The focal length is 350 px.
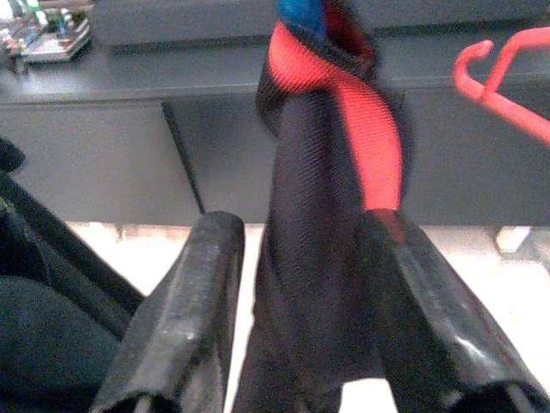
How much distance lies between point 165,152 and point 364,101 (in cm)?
61.6

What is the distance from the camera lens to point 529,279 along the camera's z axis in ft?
2.76

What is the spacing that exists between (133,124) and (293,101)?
1.933 feet

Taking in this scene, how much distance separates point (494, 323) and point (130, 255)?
1.02 metres

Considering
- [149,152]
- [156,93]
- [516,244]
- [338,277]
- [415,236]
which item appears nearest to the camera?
[415,236]

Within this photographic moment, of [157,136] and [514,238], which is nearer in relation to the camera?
[157,136]

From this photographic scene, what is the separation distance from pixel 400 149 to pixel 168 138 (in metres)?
0.59

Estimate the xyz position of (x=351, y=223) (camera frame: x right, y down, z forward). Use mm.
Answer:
(21, 5, 99)

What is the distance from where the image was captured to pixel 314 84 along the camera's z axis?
0.09 meters

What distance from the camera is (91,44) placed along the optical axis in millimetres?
689

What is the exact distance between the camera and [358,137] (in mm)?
96

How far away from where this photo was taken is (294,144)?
3.67 inches

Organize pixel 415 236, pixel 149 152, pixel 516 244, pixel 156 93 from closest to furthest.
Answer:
pixel 415 236 → pixel 156 93 → pixel 149 152 → pixel 516 244

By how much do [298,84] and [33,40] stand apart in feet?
2.71

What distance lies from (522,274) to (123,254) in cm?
104.5

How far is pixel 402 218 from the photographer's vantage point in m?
0.09

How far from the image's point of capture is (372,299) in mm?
85

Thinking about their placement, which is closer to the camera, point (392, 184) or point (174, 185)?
point (392, 184)

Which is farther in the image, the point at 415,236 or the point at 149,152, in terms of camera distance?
the point at 149,152

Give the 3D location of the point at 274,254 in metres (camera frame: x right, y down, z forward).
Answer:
(-0.001, 0.014, 0.100)

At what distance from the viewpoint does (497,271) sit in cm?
86.0

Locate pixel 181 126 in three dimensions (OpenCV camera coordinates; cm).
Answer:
(-16.8, -13.7, 60.1)

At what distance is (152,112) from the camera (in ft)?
1.91
